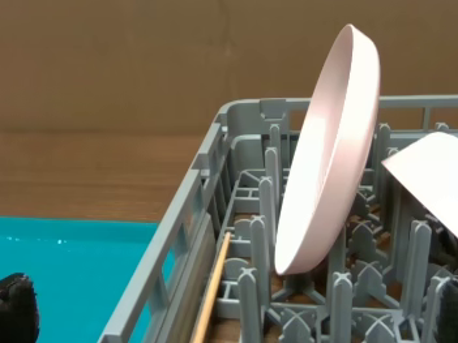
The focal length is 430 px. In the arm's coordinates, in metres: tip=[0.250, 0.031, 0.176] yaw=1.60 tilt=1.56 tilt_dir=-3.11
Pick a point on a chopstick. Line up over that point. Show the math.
Chopstick: at (208, 307)
Spot straight below the gripper: below the image
Error right in the image ≈ -0.034 m
Error up in the image ≈ 0.153 m
Image right, in the arm's axes = (cos(yaw), sin(yaw)) = (cos(1.60), sin(1.60)) = (-0.029, 1.000)
Image up, in the arm's axes = (-sin(yaw), cos(yaw)) = (-1.000, -0.029)
Move = error right * image right + error up * image up = -0.034 * (-0.029, 1.000) + 0.153 * (-1.000, -0.029) = (-0.152, -0.038) m
Target = tip + move = (0.250, 0.031) + (-0.152, -0.038) = (0.098, -0.007) m
Length of the move = sqrt((-0.152)^2 + (-0.038)^2) = 0.157 m
Lined up before the move (within 0.02 m)? 0.157 >= 0.02, so no
